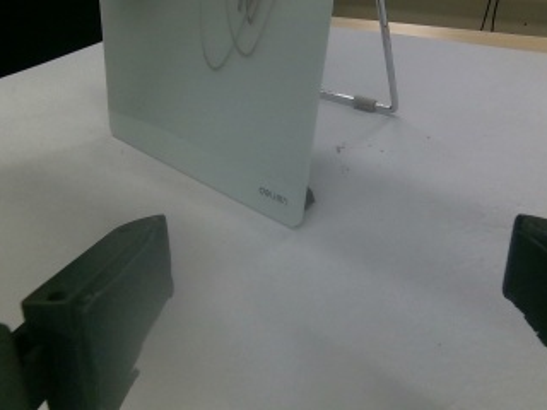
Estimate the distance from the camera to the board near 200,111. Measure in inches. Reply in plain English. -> It's about 9.3in away.
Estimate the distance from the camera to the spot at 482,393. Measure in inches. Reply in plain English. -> It's about 5.0in away.
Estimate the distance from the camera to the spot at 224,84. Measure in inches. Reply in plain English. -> It's about 8.4in away.
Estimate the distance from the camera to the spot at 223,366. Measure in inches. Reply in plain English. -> It's about 6.0in away.
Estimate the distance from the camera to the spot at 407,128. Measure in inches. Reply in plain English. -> It's about 10.6in away.
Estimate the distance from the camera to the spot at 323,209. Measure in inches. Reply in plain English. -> It's about 8.5in away.
